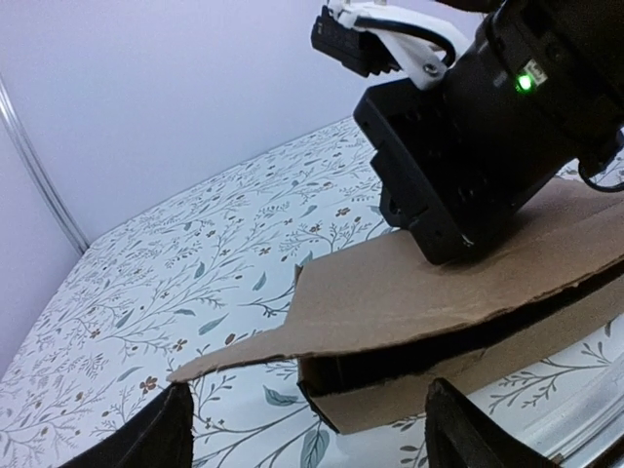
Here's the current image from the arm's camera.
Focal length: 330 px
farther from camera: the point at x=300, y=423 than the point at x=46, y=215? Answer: no
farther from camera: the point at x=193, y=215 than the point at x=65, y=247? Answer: no
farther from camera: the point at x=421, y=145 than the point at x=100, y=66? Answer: no
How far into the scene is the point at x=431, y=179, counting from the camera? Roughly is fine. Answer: about 10 cm
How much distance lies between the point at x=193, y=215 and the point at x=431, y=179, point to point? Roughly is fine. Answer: about 51 cm
